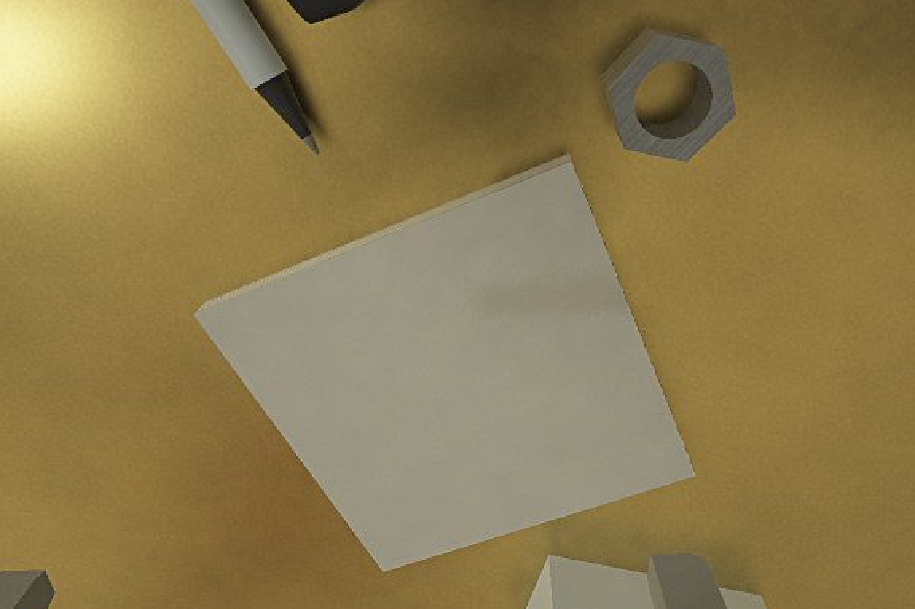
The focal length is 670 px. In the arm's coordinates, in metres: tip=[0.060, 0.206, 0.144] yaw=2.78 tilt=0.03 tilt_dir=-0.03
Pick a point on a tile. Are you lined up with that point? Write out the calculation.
Tile: at (459, 370)
Spot straight below the gripper: (413, 324)
Offset right in the image ≈ 0.009 m
Offset up in the image ≈ -0.012 m
Image right, in the arm's axes = (cos(yaw), sin(yaw)) = (cos(2.78), sin(2.78)) = (-0.935, 0.354)
Image up, in the arm's axes = (-sin(yaw), cos(yaw)) = (-0.354, -0.935)
Move = offset right × image right + offset up × image up = 0.009 × (-0.935, 0.354) + (-0.012) × (-0.354, -0.935) = (-0.004, 0.014) m
Target = tip + move = (0.060, 0.206) + (-0.004, 0.014) = (0.056, 0.220) m
Distance to move = √((-0.004)² + 0.014²) = 0.015 m
Lined up (within 0.02 m)? 0.015 < 0.02, so yes
